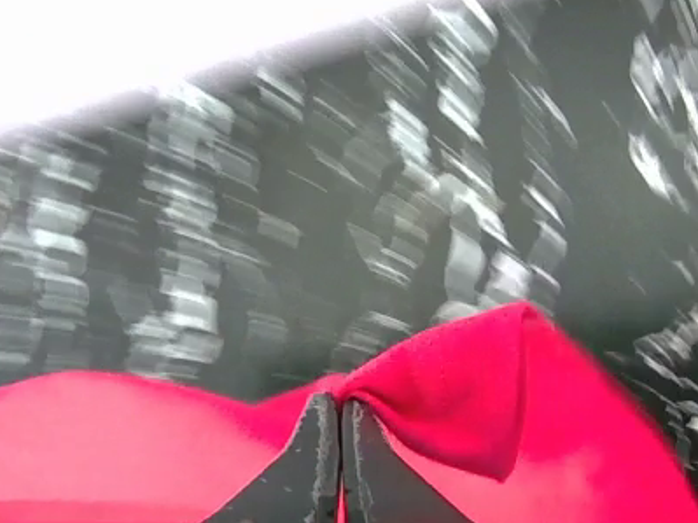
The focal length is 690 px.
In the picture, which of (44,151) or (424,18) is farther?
(44,151)

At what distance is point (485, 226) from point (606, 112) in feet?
0.30

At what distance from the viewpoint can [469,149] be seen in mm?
421

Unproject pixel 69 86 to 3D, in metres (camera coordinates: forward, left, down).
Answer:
(0.548, 0.219, -0.136)

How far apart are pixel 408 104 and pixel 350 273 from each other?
0.384 ft

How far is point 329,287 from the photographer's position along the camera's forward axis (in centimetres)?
43.7

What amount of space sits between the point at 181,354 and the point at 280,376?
0.09 metres

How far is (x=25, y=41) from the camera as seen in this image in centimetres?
49.3

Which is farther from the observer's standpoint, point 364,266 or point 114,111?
point 114,111

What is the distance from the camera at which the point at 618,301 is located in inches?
13.84

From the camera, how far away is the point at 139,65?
0.52 m

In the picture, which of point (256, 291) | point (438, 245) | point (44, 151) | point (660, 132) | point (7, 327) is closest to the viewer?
point (660, 132)

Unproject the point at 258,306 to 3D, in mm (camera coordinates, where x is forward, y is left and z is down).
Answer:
(459, 61, 31)

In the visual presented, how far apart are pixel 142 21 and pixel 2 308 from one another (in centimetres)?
28.2

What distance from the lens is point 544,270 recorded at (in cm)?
37.5

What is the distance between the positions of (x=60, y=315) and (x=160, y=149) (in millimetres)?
157

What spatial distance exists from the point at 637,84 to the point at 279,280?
0.800ft

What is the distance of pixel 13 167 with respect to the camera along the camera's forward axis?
64.4cm

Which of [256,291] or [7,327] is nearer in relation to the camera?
[256,291]

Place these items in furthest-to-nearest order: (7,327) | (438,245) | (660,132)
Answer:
(7,327), (438,245), (660,132)

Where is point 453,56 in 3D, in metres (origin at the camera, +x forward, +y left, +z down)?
(0.449, -0.067, -0.129)

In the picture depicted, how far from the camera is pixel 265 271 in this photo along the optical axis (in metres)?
0.47

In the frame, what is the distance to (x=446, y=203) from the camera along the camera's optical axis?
0.42 meters
